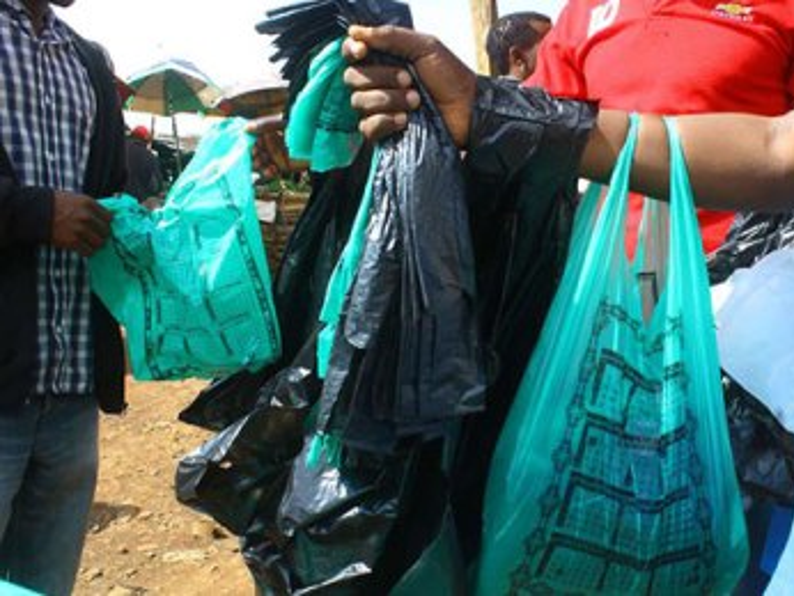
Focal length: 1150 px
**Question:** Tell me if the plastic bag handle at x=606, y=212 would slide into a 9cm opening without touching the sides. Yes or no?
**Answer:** yes

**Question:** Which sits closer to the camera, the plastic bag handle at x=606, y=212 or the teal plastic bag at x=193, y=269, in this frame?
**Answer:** the plastic bag handle

